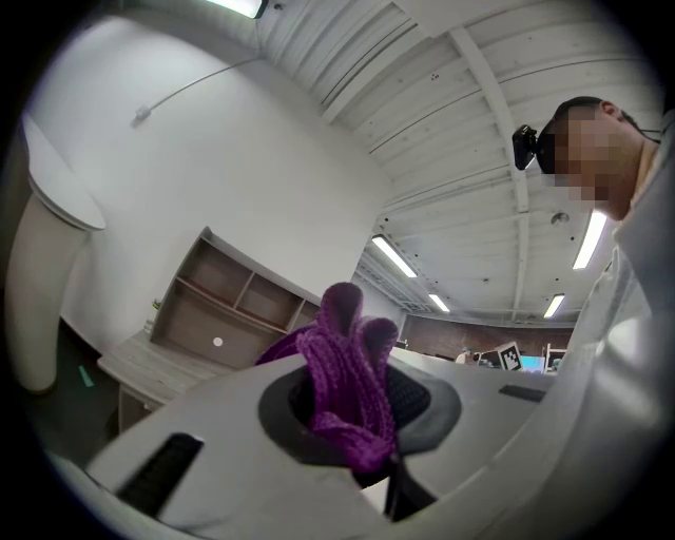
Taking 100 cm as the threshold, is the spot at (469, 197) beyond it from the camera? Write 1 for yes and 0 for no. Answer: 1
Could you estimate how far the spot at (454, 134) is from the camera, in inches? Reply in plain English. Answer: Relative to the camera, the spot at (454, 134) sits at a depth of 37.9 in.
